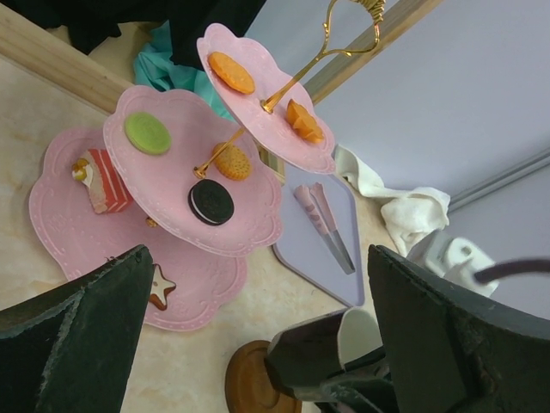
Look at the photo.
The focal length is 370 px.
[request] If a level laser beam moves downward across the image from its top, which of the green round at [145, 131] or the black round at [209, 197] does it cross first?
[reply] the green round
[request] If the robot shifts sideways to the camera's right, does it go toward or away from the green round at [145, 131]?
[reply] away from
